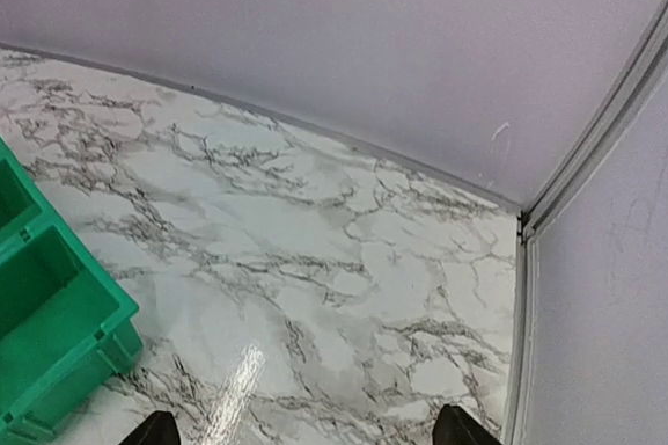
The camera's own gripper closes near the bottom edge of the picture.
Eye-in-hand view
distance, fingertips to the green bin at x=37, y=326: 321 millimetres
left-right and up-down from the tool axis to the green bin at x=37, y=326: left: 242 millimetres, then down: 121 millimetres
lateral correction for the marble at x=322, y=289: right: 17 millimetres
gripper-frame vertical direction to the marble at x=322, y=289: down
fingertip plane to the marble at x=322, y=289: 251 millimetres
